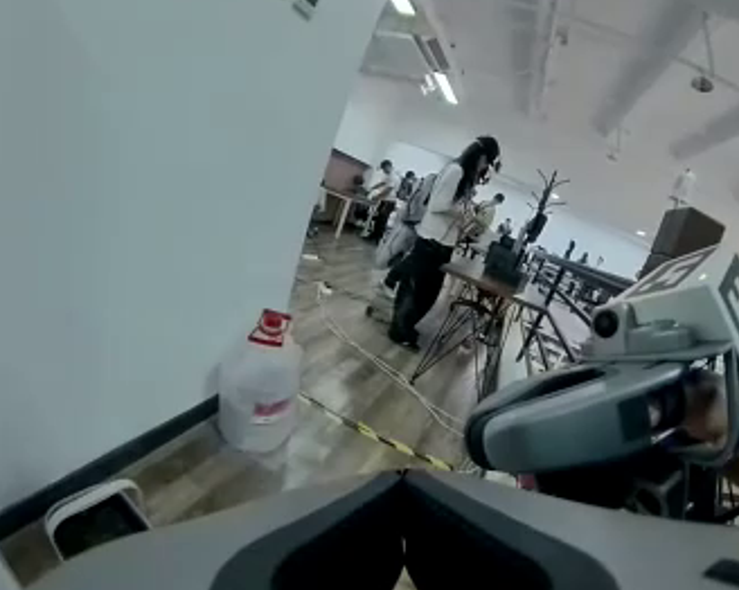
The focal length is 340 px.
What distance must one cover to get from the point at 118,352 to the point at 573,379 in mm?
1001

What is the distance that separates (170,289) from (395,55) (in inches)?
177.49

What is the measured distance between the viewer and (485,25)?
321.9cm

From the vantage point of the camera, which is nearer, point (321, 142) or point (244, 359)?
point (244, 359)

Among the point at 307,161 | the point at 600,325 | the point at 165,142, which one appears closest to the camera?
the point at 600,325

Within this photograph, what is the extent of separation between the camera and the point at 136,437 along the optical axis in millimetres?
938

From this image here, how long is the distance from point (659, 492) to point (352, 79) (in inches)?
56.48

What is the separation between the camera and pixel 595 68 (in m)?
3.068

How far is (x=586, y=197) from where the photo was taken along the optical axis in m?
3.950

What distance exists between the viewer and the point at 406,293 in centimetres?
282.1

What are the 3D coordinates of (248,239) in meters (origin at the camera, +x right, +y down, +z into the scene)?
(-0.402, -0.185, 1.107)

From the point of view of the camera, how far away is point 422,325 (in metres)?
3.087

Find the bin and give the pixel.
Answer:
(98, 516)

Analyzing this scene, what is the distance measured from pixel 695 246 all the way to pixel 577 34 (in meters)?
3.528

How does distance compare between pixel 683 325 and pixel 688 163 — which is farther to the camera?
pixel 688 163

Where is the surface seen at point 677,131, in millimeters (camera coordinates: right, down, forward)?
(3920, -2180, 3191)

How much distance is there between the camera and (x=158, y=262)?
816mm

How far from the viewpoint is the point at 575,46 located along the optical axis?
291.1cm
